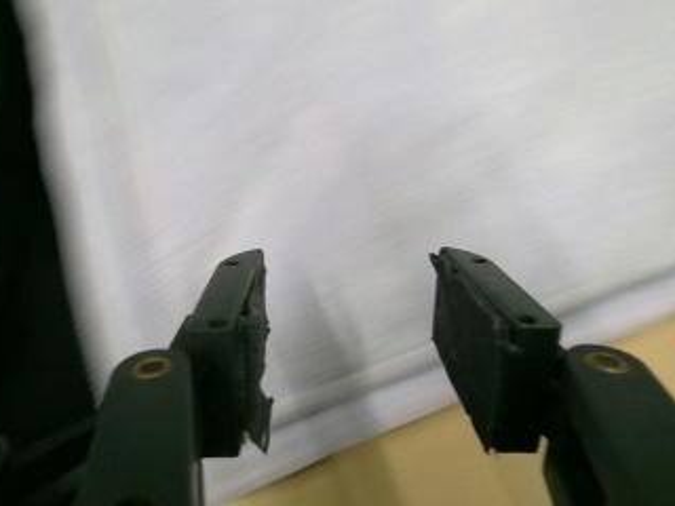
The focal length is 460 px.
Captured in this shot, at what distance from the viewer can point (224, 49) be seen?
205mm

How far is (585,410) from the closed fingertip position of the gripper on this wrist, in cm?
6.0

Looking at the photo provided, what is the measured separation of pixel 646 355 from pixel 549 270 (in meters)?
0.045

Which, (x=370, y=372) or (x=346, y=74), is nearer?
(x=370, y=372)

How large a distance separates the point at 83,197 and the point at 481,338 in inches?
6.58

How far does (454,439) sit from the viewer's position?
0.159m

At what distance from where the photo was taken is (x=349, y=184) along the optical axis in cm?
18.8

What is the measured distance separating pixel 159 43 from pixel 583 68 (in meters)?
0.192

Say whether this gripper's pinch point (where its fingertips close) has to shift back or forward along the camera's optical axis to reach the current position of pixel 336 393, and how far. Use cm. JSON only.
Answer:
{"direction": "forward", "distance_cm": 4.9}

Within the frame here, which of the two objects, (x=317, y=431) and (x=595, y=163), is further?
(x=595, y=163)

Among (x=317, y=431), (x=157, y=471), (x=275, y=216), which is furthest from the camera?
(x=275, y=216)

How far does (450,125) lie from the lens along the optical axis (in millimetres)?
198

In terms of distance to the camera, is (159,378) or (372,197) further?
(372,197)

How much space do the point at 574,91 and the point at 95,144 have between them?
208mm

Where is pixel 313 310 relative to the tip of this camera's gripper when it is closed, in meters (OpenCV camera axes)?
(-0.012, 0.015, 0.058)

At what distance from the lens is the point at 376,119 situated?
19.8 cm

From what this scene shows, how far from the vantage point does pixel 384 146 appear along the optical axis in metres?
0.194

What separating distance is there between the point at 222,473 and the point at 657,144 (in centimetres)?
21.7

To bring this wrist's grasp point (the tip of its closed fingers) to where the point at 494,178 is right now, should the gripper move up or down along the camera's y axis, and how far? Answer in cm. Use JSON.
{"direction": "up", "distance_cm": 3.7}

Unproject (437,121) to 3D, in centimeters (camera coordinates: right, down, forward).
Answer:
(4.3, -5.6, 19.9)

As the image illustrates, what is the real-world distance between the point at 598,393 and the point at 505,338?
1.4 cm

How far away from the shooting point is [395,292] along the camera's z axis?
6.87 inches

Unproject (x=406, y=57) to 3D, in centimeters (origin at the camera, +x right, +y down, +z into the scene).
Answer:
(3.1, -8.8, 20.7)

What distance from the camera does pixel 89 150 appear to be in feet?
0.611

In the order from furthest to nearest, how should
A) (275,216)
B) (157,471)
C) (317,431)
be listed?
(275,216) → (317,431) → (157,471)

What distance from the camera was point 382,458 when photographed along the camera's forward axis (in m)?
0.156

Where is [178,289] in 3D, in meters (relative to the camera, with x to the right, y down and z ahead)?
(-0.060, 0.014, 0.170)
